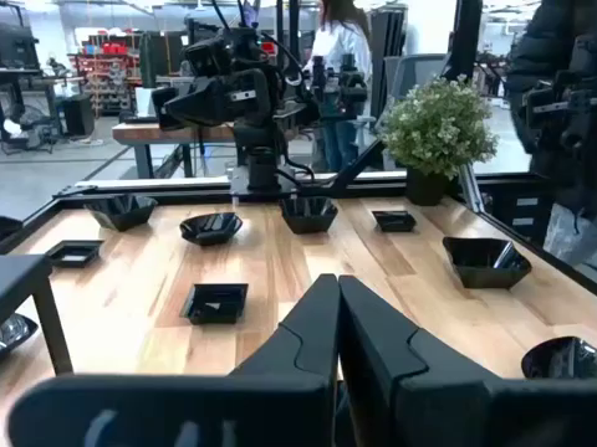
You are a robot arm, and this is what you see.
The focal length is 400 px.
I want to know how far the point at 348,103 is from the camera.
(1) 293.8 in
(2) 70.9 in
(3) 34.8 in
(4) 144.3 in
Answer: (2)
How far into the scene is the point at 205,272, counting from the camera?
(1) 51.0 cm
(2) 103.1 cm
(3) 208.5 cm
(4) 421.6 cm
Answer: (1)
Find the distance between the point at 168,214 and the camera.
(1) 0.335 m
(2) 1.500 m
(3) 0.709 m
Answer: (3)
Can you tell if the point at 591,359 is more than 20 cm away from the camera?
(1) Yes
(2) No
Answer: (1)
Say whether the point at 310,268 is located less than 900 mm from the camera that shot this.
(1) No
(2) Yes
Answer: (2)
